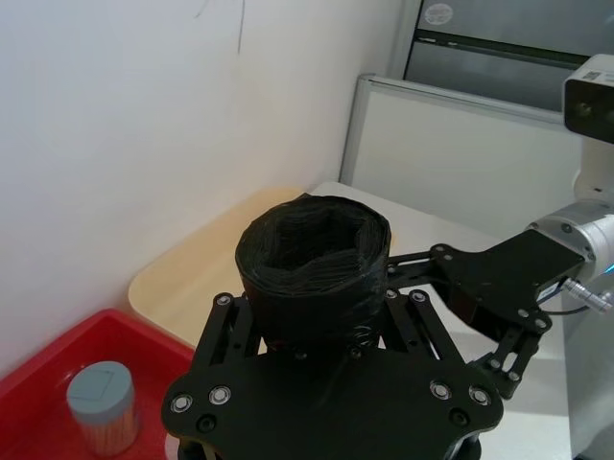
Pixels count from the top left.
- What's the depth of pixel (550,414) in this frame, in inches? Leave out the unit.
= 19.4
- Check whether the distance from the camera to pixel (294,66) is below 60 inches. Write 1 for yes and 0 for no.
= 1
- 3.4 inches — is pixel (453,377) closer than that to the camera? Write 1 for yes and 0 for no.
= 0
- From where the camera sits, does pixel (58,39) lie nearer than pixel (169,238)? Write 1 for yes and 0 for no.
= 1
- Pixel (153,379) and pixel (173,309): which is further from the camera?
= pixel (173,309)
